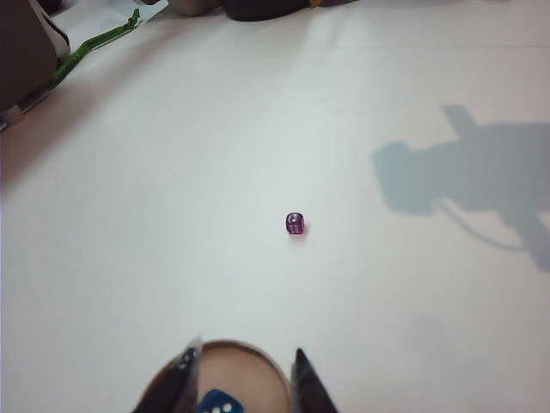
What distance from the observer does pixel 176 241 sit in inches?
11.98

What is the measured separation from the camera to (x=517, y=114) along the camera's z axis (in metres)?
0.344

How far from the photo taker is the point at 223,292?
26.4 centimetres

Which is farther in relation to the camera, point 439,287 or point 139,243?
point 139,243

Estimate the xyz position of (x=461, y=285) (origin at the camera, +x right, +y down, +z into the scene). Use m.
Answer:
(0.109, 0.047, 0.240)

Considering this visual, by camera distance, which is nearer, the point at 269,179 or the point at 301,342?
the point at 301,342

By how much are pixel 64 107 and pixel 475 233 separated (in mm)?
492

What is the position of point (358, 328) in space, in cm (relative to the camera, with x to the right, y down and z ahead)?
(4.5, 7.1, 23.1)

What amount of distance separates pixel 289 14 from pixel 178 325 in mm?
522

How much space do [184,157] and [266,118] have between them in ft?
0.310

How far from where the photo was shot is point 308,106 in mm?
411

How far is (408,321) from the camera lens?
0.751 feet

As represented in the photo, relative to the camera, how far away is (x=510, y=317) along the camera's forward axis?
0.221 metres

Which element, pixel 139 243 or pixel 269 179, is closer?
pixel 139 243

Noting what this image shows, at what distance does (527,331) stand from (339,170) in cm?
17.6

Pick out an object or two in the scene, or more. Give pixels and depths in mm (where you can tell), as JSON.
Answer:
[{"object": "purple die", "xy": [294, 223], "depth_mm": 282}, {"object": "blue dice", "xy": [219, 403]}]

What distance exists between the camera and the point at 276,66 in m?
0.487

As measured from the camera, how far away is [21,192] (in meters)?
0.383
